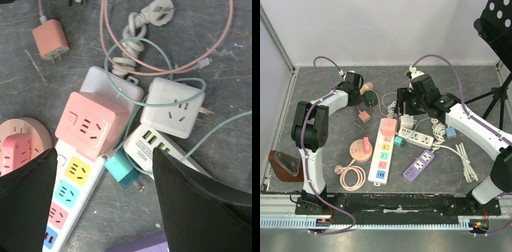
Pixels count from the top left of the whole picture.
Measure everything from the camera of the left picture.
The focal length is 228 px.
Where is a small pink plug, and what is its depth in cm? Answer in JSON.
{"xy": [50, 38], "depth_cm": 32.8}
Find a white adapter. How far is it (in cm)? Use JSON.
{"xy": [173, 109], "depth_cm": 24.9}
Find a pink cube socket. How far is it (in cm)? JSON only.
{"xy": [91, 125], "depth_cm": 25.0}
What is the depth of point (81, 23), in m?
0.34
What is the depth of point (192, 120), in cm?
24.6
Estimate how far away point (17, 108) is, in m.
0.39
